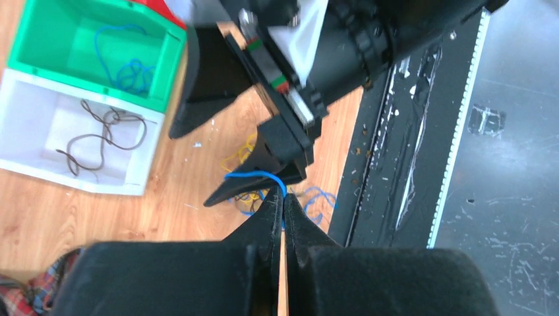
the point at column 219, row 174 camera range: 17.1 inches
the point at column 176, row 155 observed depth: 17.0 inches
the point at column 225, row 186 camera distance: 7.7 inches
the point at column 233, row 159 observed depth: 17.1 inches
